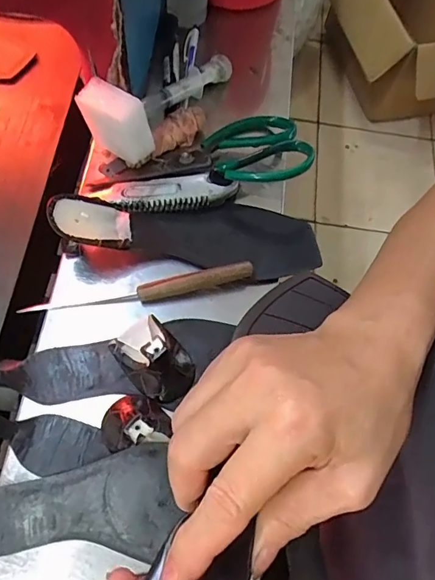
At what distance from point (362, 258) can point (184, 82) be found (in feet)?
3.708

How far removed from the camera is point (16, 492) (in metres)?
0.327

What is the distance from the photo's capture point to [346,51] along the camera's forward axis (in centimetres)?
171.7

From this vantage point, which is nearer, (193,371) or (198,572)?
(198,572)

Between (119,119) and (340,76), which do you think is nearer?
(119,119)

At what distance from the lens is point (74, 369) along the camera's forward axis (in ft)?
1.203

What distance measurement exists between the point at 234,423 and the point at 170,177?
0.294m

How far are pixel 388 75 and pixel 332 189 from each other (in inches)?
15.41

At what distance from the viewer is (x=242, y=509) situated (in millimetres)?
177

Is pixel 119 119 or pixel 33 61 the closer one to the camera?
pixel 119 119

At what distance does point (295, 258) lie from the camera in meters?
0.429

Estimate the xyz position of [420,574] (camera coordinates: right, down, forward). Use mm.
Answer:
(101, 141, 228)

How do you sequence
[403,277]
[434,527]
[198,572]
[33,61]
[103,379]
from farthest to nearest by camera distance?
[33,61]
[103,379]
[403,277]
[434,527]
[198,572]

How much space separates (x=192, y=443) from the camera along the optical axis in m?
0.191

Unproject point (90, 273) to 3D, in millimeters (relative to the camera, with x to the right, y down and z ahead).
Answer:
(-115, -15, 414)

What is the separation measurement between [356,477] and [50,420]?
24.6cm

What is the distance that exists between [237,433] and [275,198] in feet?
1.012

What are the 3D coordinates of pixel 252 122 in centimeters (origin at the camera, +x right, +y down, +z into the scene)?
(3.7, -17.7, 47.9)

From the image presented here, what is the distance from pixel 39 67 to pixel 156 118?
18.7cm

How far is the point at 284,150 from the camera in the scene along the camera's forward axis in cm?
45.3

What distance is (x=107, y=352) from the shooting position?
0.372m

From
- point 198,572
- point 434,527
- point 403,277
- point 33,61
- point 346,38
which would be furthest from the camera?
point 346,38

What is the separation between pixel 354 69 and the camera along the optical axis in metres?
1.620
